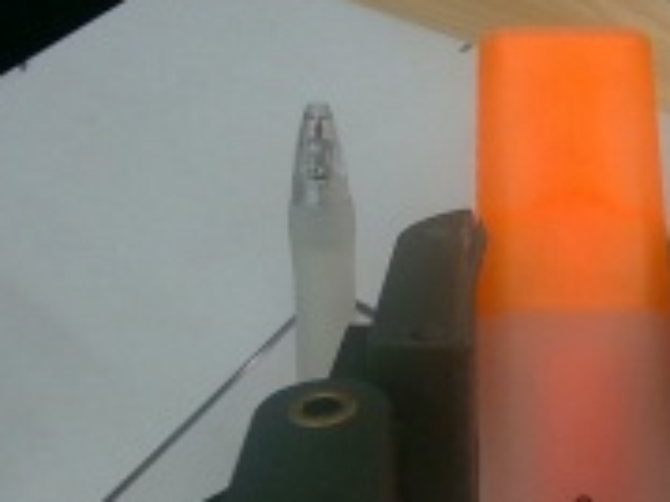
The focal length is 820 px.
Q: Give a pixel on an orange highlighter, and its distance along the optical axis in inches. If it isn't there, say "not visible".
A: column 570, row 327, 3.7 in
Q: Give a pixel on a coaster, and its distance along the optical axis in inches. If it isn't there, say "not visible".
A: not visible
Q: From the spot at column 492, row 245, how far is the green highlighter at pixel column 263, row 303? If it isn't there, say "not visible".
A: not visible
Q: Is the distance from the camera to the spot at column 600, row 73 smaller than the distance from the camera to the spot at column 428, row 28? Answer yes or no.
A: Yes.
